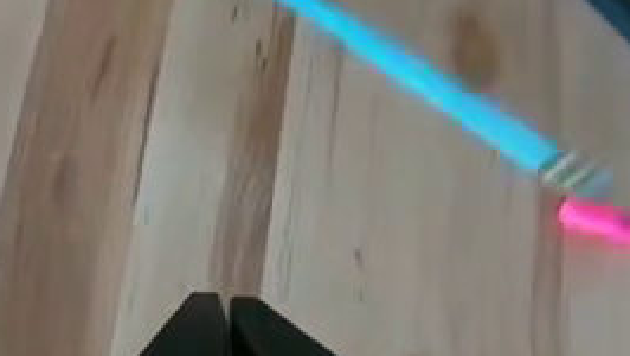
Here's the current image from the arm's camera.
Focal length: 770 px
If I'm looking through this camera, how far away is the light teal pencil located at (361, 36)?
I'd say 0.283 metres.
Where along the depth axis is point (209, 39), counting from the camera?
Depth: 0.270 metres.
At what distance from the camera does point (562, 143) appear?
The camera is 0.285 metres from point (562, 143).
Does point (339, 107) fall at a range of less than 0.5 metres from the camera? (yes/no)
Yes
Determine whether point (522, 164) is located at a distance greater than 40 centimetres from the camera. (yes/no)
No
